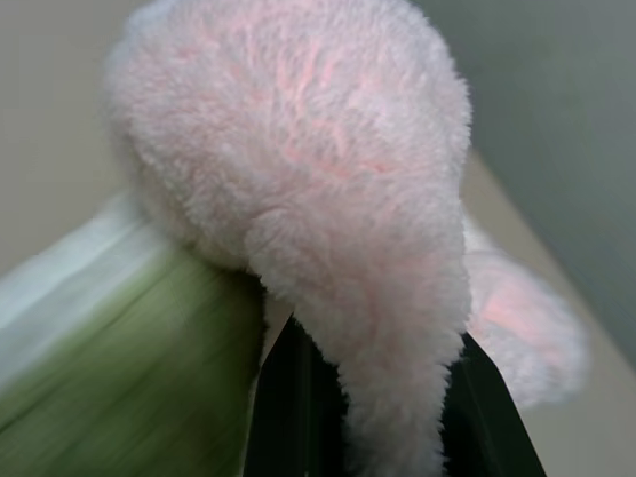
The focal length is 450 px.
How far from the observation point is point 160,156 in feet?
0.260

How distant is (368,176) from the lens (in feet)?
0.215

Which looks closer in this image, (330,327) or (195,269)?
(330,327)

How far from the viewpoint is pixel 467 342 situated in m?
0.065

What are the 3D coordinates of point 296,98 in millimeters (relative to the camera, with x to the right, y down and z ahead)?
(-3, -22, 71)

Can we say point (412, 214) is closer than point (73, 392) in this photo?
Yes

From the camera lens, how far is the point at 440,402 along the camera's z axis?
0.061 m

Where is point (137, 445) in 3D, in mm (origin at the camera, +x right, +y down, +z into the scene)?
(-38, 43, 93)

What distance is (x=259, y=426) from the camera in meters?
0.058

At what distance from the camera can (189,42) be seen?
76mm

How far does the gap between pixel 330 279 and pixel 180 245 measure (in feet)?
0.165

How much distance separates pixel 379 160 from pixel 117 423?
77mm

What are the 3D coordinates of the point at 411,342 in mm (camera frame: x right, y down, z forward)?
(13, 14, 61)

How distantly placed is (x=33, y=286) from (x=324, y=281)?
0.081 m

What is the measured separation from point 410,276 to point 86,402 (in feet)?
0.245

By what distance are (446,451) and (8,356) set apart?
0.289ft

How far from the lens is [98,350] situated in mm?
95

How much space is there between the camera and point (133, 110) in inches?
3.10

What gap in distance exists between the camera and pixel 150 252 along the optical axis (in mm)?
100

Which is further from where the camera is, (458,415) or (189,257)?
(189,257)
